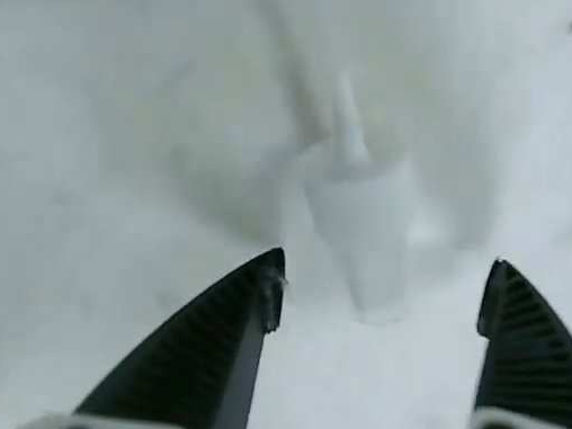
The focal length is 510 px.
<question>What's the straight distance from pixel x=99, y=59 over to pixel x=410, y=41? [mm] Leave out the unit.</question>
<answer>75</answer>
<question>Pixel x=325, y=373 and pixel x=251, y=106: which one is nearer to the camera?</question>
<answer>pixel x=251, y=106</answer>
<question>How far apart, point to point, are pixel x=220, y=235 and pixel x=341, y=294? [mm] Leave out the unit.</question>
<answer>39</answer>
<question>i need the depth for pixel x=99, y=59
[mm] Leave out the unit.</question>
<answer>127</answer>
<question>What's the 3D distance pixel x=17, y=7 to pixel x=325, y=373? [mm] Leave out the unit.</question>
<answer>129</answer>
